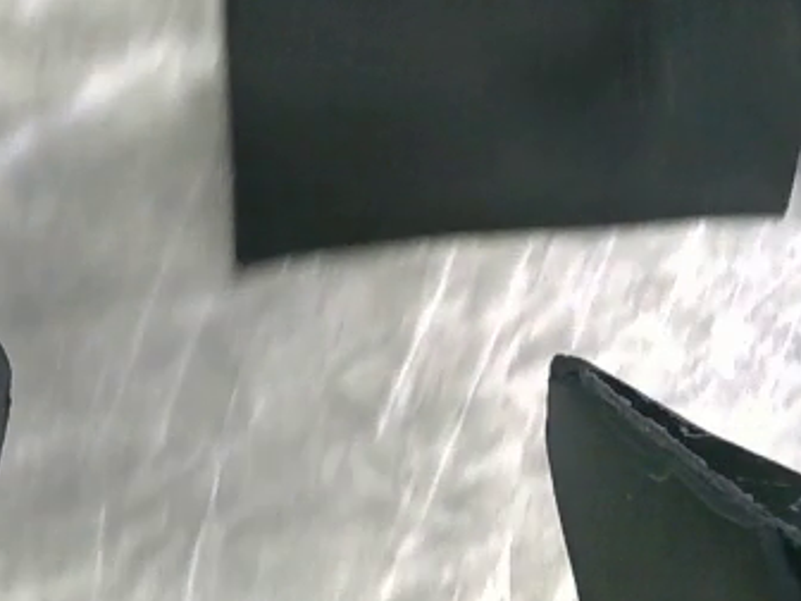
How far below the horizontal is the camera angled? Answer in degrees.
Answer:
54
